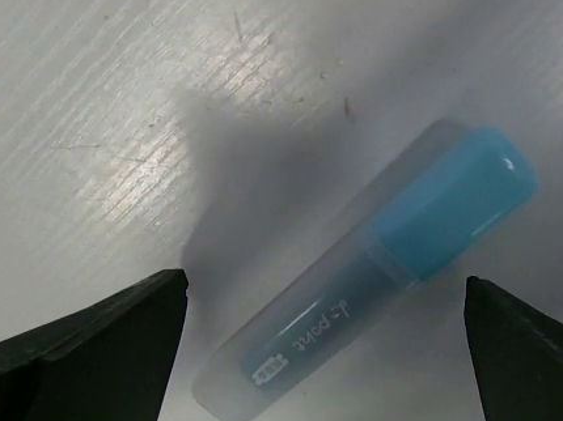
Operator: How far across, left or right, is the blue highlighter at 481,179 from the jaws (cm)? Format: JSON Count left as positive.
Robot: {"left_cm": -4.1}
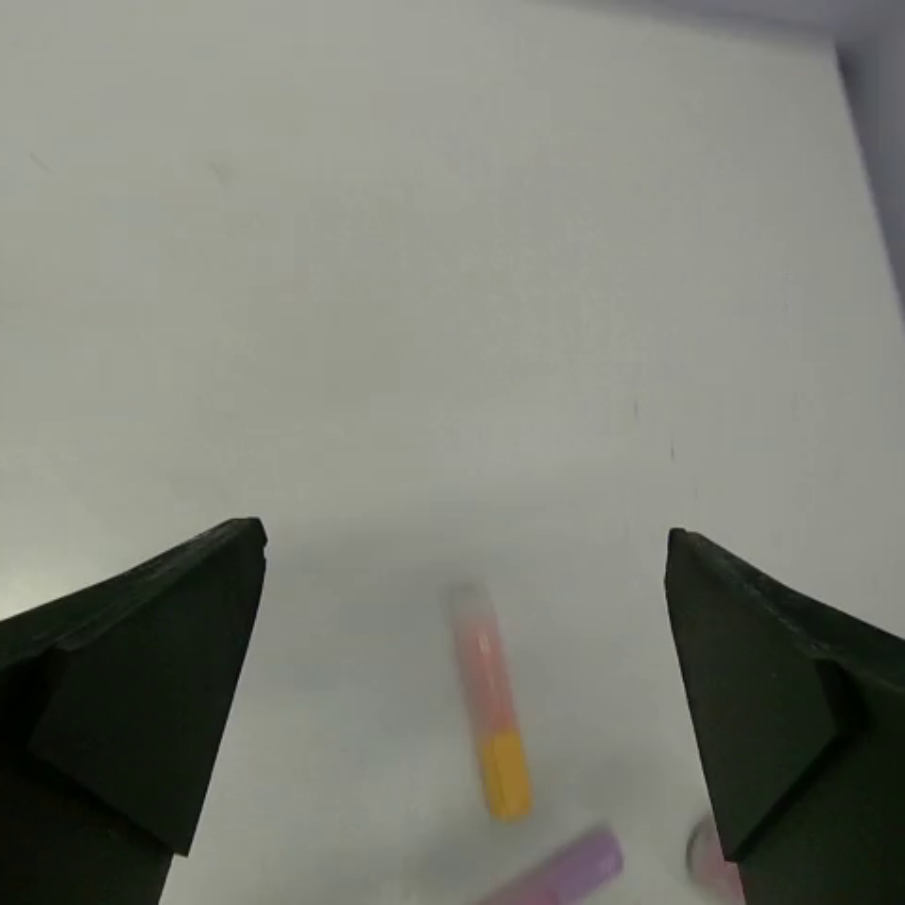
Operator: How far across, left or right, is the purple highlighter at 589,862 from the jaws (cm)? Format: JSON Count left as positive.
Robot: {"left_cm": -6.0}
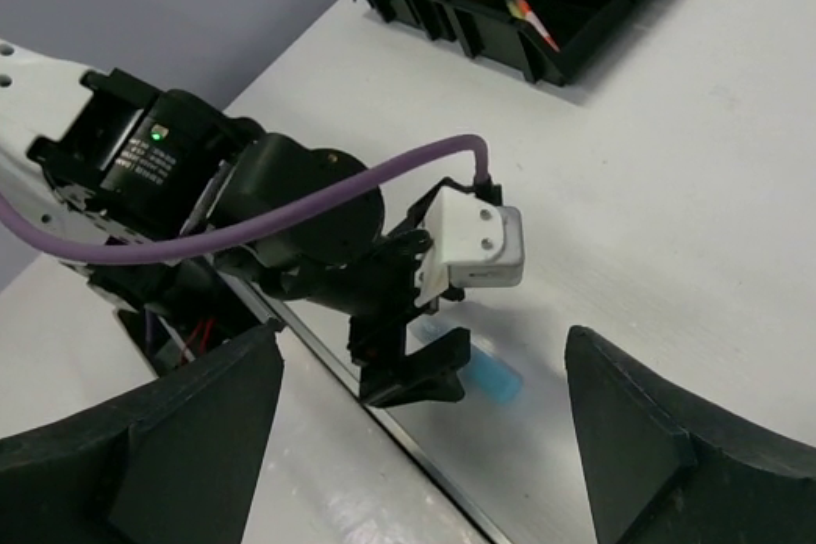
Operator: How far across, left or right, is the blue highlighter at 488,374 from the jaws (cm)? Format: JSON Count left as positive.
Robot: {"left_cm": -3.8}
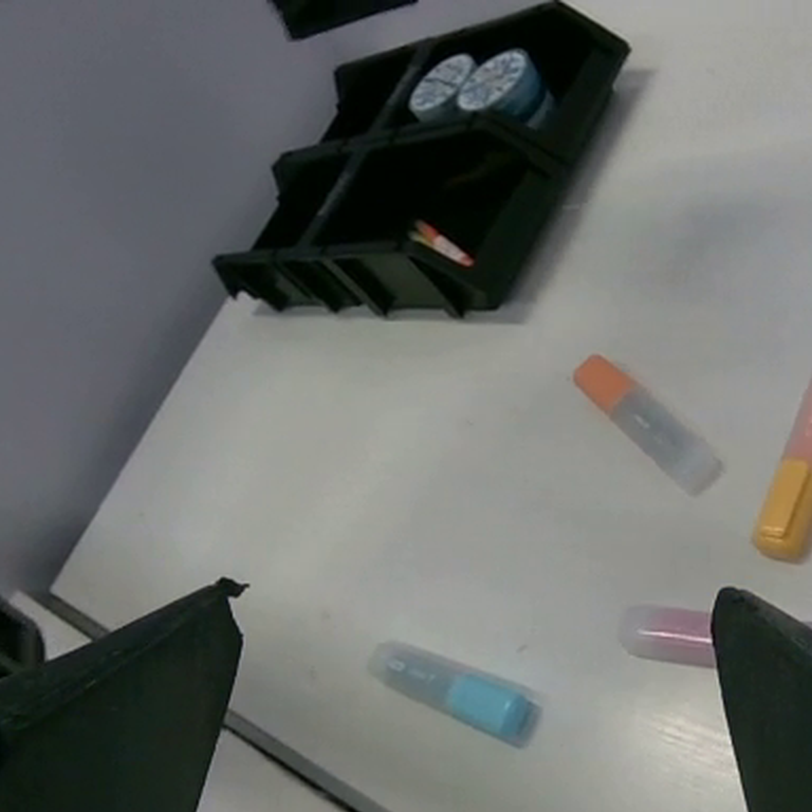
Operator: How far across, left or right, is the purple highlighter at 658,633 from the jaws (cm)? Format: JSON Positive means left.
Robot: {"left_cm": -7.9}
